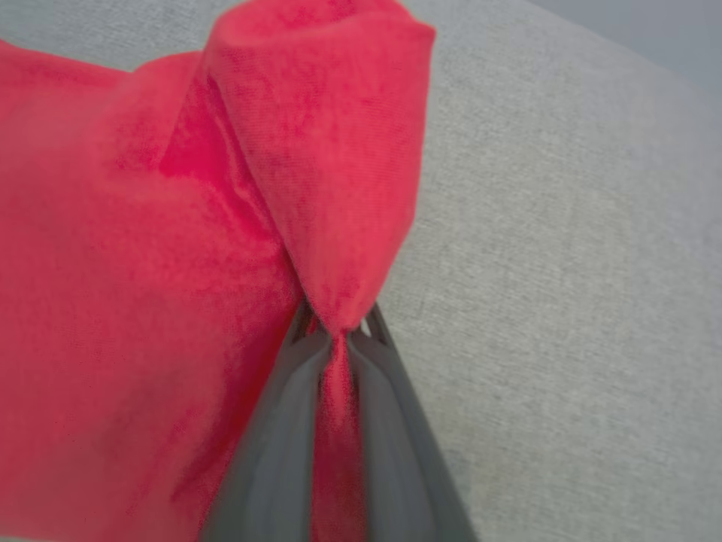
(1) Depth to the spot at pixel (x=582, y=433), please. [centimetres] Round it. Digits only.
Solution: 17
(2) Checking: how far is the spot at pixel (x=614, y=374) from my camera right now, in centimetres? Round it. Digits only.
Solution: 18
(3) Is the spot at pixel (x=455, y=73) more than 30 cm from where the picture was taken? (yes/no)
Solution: no
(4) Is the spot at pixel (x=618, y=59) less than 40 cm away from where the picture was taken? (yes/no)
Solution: yes
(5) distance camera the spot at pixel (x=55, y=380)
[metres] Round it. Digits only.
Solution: 0.11
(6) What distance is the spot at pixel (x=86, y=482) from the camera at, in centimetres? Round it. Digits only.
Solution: 10
